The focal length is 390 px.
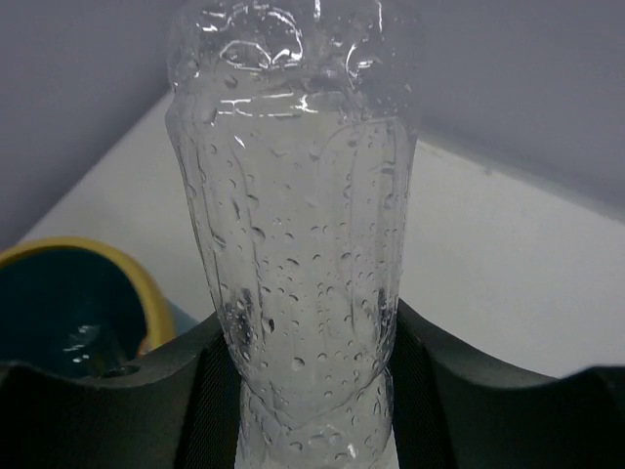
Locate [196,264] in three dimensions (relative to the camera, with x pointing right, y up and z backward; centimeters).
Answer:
(-19.7, -3.8, -61.2)

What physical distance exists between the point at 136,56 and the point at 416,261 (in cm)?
72.2

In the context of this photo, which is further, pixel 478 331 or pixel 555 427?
pixel 478 331

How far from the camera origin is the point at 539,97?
49.3 centimetres

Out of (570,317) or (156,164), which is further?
(156,164)

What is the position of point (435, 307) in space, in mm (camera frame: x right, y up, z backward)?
(157, -91, -524)

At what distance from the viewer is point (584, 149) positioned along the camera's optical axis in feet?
1.707

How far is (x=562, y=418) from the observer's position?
0.129 ft

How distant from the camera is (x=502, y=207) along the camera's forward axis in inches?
22.24

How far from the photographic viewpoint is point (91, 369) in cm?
45.7

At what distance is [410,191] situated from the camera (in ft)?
1.964

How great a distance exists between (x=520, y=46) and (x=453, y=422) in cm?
51.8

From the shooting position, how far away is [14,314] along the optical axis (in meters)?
0.385

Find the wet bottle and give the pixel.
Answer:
(303, 225)

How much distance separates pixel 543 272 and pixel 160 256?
1.895 ft

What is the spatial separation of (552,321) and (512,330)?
0.171ft

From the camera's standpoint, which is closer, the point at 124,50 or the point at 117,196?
the point at 117,196

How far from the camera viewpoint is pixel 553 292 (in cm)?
50.5
